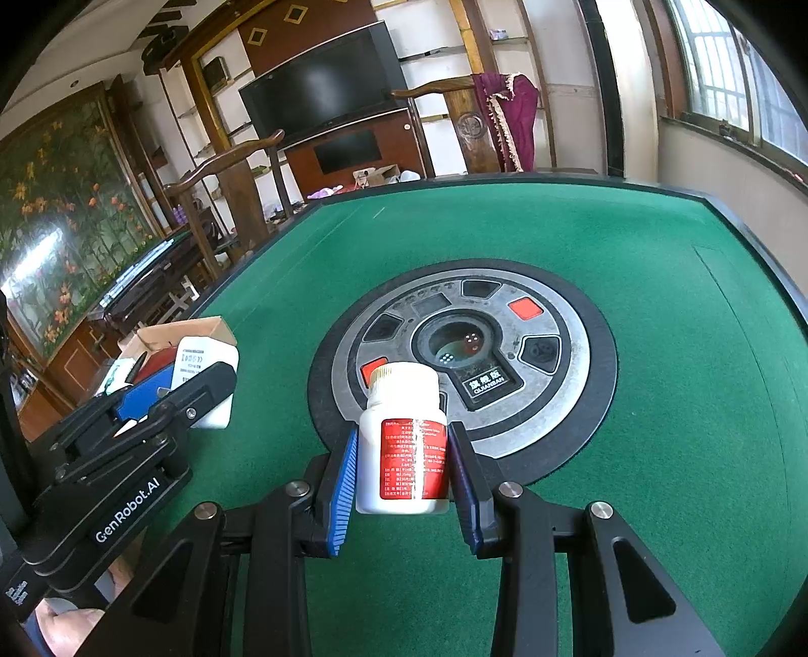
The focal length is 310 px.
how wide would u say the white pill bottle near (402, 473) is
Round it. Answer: 3 centimeters
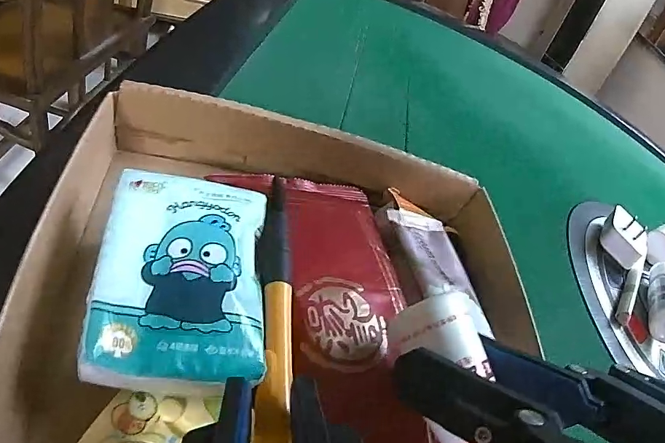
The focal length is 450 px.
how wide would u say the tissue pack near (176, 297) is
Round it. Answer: 5 centimeters
